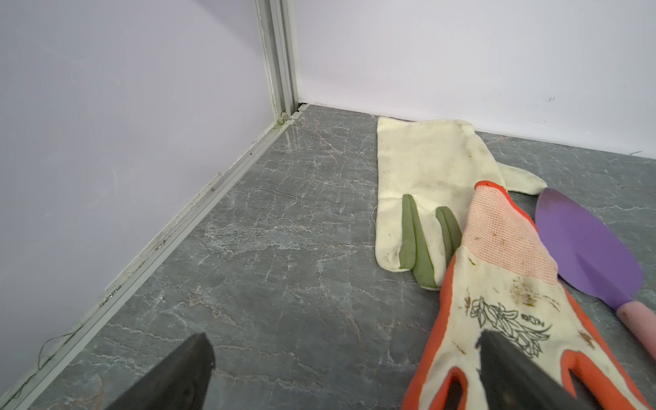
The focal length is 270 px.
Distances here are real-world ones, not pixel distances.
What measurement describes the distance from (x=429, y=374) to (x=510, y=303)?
7.9 cm

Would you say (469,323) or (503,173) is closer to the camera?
(469,323)

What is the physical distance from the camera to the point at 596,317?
0.193 meters

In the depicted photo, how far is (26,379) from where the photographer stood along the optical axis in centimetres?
22.4

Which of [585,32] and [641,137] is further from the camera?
[641,137]

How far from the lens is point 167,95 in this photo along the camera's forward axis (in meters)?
0.285

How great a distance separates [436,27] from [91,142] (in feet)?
1.310

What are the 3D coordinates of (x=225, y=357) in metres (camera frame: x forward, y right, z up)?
(0.194, -0.071, -0.099)

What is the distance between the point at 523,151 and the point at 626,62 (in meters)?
0.139

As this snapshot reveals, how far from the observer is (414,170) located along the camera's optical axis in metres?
0.309

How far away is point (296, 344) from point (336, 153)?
0.749 ft

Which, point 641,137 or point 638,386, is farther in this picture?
point 641,137

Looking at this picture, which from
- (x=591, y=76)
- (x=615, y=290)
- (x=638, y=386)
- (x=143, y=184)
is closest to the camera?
(x=638, y=386)

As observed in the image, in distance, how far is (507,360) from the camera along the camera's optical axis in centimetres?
7.9

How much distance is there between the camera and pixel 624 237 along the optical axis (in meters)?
0.240

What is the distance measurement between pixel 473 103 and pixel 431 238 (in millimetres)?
254

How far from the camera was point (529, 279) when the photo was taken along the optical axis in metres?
0.190

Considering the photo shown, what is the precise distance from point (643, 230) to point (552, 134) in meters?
0.165

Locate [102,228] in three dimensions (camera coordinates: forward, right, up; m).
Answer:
(0.256, -0.204, -0.020)

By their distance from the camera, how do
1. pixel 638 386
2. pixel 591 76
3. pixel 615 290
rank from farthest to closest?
pixel 591 76 > pixel 615 290 > pixel 638 386

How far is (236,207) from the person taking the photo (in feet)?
0.974

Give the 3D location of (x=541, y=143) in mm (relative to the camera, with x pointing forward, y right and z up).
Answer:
(349, 288, 78)

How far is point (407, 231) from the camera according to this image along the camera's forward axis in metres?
0.245
